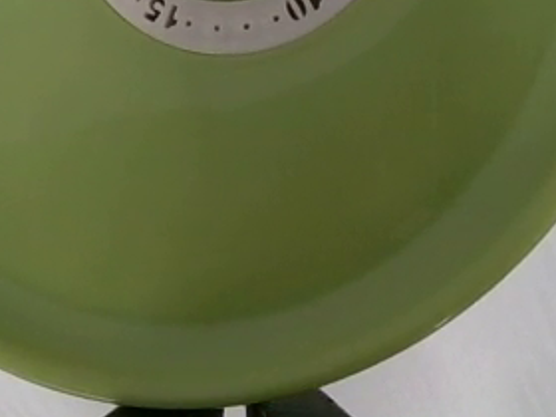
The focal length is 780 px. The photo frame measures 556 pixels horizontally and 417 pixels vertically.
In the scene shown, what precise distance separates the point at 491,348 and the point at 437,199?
11.0 cm

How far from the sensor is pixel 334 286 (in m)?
0.10

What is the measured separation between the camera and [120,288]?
4.02 inches

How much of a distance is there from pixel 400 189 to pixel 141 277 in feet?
0.12

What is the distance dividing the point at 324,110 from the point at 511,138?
2.3 cm

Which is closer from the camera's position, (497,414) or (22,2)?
(22,2)

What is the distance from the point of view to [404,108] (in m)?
0.10

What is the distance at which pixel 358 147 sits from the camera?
97 mm

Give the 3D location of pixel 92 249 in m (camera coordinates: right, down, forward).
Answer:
(-0.025, 0.005, 0.103)

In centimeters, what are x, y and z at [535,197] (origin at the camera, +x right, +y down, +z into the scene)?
(2.8, -0.1, 8.6)

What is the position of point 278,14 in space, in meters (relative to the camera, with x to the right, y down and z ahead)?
(0.000, -0.025, 0.102)

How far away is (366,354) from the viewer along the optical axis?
0.09 m

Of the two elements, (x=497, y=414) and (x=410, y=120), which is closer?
(x=410, y=120)

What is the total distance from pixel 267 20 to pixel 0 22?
3.8 centimetres

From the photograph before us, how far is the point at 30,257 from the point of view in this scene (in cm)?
10.4

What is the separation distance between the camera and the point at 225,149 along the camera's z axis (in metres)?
0.10

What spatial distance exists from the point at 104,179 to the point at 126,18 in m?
0.02

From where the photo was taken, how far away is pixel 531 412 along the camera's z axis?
0.20 metres

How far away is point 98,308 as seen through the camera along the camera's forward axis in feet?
0.34

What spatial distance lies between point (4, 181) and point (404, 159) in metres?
0.05

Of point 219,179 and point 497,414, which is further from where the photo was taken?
point 497,414
